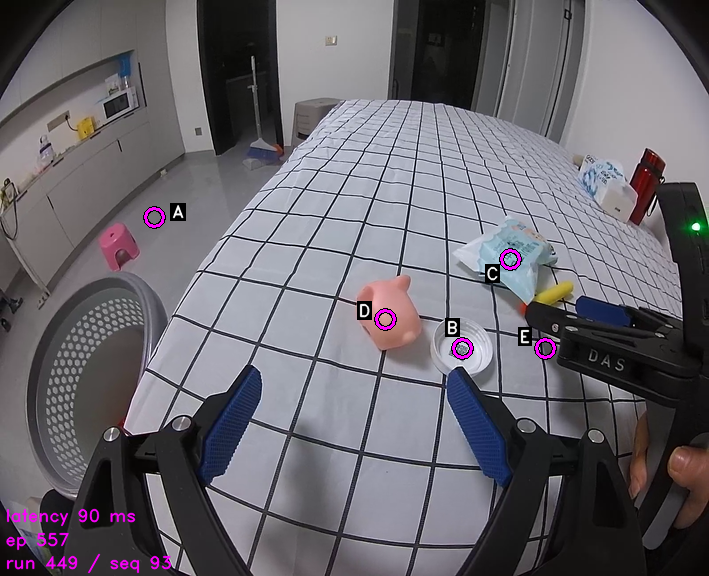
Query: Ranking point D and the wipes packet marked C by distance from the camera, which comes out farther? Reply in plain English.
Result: The wipes packet marked C is the farther one.
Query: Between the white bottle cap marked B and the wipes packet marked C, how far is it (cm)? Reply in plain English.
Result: It's about 8.2 cm.
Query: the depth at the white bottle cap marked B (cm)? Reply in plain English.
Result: Approximately 16.4 cm.
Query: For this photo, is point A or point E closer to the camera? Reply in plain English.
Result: Point E is closer to the camera.
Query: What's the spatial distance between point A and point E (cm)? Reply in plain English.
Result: 227.6 cm or so.
